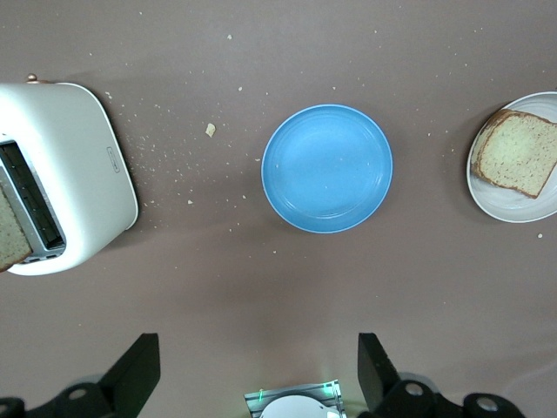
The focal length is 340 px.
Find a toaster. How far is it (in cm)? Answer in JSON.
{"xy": [64, 176], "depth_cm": 38.0}
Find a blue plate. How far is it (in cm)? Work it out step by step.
Position in the image: (327, 158)
Edge pixels: (261, 168), (392, 168)
Size in pixels = 392 - 261 = 131 px
Physical size ≈ 19.8 cm
Distance = focal length × physical size / size in pixels = 340 × 19.8 / 131 = 51.4 cm
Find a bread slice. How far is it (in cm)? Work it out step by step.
Position in the image: (515, 150)
Edge pixels: (504, 187), (529, 113)
Size in pixels = √((529 - 504)² + (187 - 113)²) = 78 px
Physical size ≈ 10.9 cm
Distance = focal length × physical size / size in pixels = 340 × 10.9 / 78 = 47.5 cm
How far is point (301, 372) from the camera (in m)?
0.671
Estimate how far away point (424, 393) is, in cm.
10.1
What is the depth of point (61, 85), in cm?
44.2
